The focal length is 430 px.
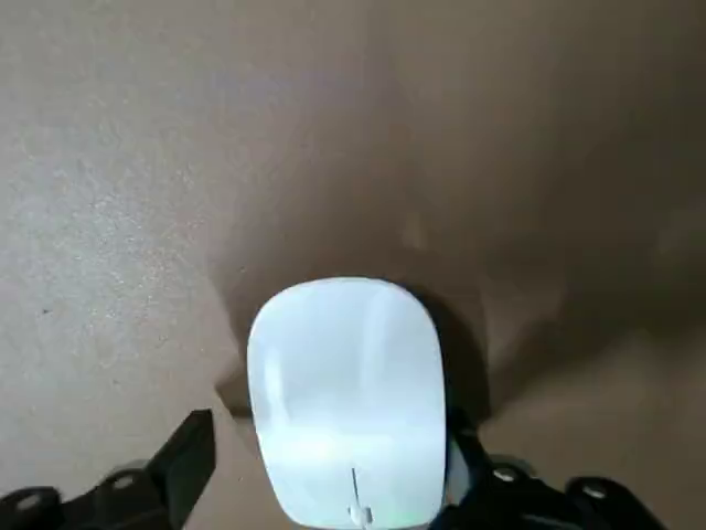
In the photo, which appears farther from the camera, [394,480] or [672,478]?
[672,478]

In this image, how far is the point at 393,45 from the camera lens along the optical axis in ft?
0.335

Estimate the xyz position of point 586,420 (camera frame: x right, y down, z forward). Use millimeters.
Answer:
(83, 55, 152)

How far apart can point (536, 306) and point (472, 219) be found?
0.121 feet

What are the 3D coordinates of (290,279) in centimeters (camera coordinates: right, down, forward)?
(-2.0, 0.4, 13.1)

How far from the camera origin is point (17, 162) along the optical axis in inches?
4.63

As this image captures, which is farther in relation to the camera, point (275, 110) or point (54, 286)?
point (54, 286)

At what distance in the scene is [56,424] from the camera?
162 mm

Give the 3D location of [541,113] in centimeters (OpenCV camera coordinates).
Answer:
(4.8, -3.9, 10.8)

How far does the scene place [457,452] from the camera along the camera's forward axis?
12.1cm

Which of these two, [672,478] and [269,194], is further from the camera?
[672,478]

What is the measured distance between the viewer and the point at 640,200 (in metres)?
0.117

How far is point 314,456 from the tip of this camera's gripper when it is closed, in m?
0.024

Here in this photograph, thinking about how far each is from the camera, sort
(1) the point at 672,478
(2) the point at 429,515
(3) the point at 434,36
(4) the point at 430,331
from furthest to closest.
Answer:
1. (1) the point at 672,478
2. (2) the point at 429,515
3. (4) the point at 430,331
4. (3) the point at 434,36

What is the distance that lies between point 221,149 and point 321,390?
7.3 cm

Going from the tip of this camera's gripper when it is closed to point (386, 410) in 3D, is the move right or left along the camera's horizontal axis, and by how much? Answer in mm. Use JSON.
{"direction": "right", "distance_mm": 18}

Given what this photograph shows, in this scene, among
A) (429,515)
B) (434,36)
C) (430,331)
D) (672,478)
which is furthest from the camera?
(672,478)

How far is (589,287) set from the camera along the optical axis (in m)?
0.129

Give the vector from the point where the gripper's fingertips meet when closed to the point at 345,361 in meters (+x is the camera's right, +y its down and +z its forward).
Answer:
(0.006, -0.028, -0.034)

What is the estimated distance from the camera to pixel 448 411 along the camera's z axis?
14.1cm

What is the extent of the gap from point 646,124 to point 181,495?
0.513 feet

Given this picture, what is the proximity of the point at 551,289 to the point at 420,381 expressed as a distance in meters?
0.049

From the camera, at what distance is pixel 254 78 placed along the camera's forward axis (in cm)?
10.6

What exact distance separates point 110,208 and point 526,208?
0.389 feet

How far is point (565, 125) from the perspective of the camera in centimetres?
10.9

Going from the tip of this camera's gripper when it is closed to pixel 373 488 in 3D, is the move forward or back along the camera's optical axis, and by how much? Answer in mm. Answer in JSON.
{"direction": "back", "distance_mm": 19}

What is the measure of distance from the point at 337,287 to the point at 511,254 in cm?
5.2
